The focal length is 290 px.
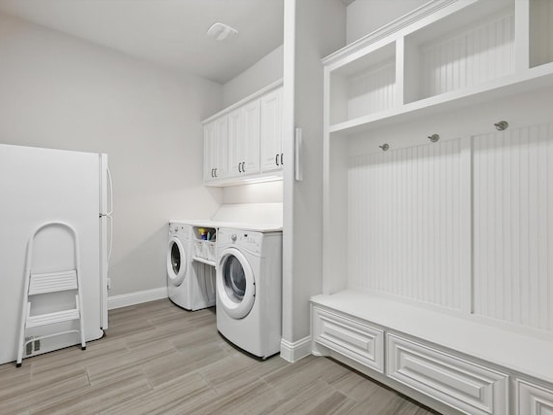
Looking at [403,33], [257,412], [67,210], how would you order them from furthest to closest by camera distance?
[67,210], [403,33], [257,412]

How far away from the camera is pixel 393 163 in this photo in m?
2.19

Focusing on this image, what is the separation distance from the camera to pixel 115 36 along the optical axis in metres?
2.92

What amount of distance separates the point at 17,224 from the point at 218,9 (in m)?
2.38

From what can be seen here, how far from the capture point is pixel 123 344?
2320 millimetres

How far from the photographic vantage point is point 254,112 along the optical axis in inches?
120

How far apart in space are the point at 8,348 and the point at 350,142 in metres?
2.98

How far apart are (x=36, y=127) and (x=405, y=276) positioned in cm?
353

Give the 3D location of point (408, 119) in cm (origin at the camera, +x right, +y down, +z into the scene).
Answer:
(91, -61, 202)

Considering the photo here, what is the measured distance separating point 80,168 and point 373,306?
249cm

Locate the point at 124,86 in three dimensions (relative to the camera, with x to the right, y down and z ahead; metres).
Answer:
(-1.72, -1.38, 3.23)

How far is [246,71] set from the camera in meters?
3.68

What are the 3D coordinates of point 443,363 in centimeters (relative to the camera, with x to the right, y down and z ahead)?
(87, 81, 152)

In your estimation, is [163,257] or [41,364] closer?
[41,364]

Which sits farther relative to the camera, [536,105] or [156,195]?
[156,195]

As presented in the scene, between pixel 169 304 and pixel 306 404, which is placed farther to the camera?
pixel 169 304

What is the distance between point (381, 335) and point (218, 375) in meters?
1.09

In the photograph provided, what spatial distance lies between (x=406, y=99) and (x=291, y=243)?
1.23 metres

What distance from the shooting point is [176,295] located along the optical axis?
129 inches

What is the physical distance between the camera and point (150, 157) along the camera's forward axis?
340cm

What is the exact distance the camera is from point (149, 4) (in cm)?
249

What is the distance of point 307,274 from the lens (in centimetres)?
222

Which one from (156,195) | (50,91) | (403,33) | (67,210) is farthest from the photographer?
(156,195)
